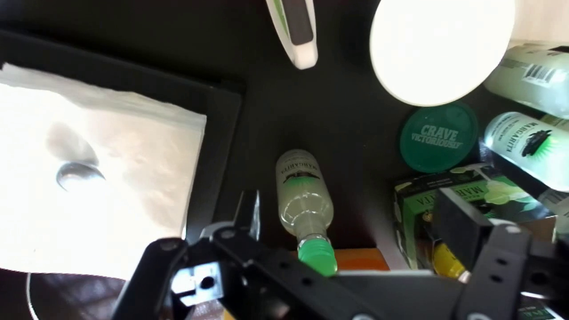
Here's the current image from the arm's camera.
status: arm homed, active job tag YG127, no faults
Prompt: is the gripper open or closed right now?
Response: It's open, with the two jaws held well apart.

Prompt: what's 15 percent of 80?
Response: 15 percent of 80 is 12.

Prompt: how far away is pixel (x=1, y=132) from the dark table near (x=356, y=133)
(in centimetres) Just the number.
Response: 31.2

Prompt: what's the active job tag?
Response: YG127

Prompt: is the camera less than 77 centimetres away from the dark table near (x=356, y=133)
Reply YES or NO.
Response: YES

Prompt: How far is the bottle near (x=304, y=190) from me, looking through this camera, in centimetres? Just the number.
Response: 27.7

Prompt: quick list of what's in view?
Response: Some small bottles, a white disc, a green round lid-like piece, a green and black box, a white and green handheld item, a white sheet in a dark frame, and the gripper.

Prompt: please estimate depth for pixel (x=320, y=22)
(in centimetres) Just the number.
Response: 30.8

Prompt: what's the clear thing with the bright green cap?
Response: a small margarita bottle

